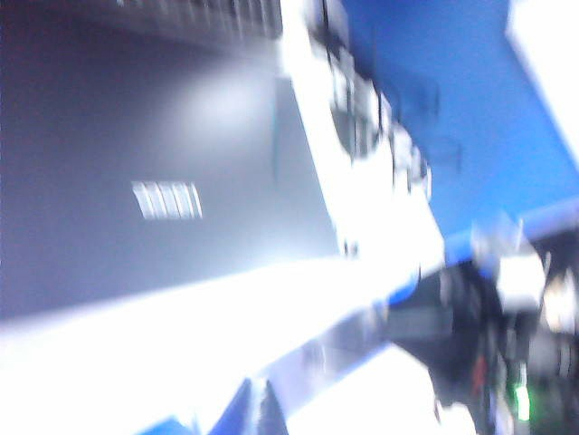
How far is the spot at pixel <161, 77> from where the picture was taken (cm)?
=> 34.4 cm.
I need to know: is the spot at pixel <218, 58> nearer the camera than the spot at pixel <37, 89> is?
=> No.
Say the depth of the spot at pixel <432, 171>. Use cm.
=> 72.6 cm.
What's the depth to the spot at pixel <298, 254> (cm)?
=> 39.1 cm.
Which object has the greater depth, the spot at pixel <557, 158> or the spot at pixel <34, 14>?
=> The spot at pixel <557, 158>.
